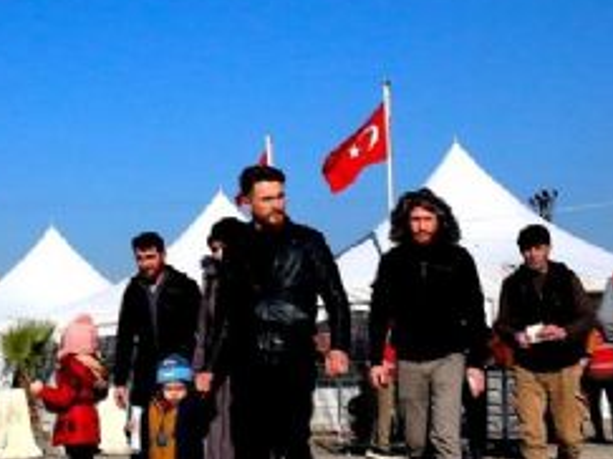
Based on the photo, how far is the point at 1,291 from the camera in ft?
82.7

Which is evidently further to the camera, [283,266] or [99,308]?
[99,308]

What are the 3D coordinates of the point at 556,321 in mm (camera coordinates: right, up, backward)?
(1641, -623, -7444)

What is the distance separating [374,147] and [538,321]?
13258 millimetres

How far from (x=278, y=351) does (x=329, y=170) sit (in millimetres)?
16068

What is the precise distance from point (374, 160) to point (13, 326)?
8946 mm

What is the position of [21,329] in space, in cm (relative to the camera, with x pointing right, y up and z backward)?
(-624, -217, -2303)

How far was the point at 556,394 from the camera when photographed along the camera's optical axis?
7406 millimetres

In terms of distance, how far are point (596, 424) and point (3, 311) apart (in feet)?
46.4

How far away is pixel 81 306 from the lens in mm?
22732

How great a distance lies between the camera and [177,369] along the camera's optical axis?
19.8ft

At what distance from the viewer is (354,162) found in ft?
68.6

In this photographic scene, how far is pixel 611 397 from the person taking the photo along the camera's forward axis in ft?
50.4

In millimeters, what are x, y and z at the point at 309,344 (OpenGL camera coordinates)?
(9, -585, -5502)

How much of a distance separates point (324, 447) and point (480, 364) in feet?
28.3

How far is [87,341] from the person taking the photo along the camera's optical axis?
21.4ft

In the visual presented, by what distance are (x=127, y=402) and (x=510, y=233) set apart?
1505 centimetres

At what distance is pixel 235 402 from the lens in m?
5.59

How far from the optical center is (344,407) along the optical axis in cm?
1610
